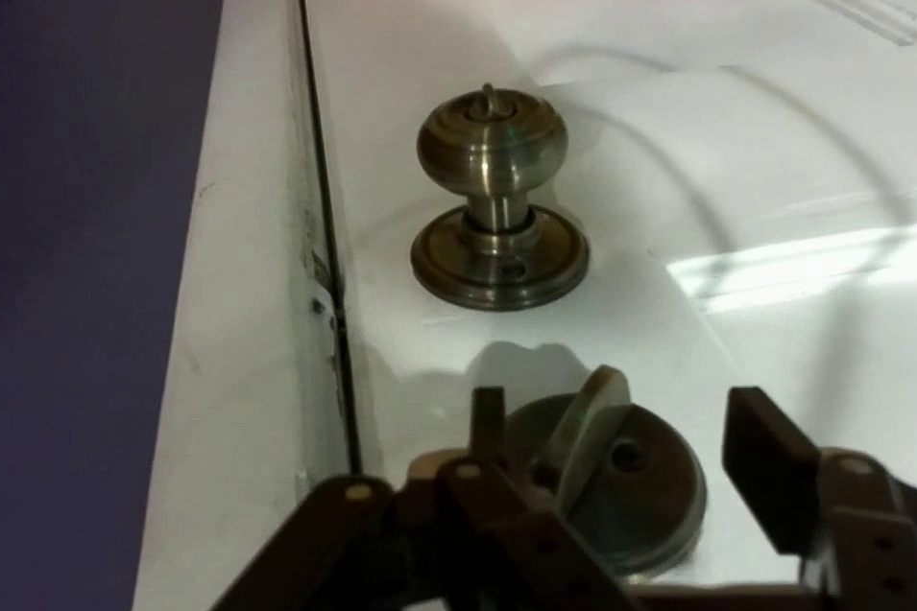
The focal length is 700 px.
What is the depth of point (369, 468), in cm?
20.1
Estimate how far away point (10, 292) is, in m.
0.265
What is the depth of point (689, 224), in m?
0.293
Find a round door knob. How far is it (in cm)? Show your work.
Position in the image: (498, 250)
Edge pixels: (500, 89), (500, 310)
Apparent size = 310 − 89 = 221 px
Physical size ≈ 7.5 cm
Distance from the camera = focal length × physical size / apparent size = 700 × 7.5 / 221 = 23.8 cm
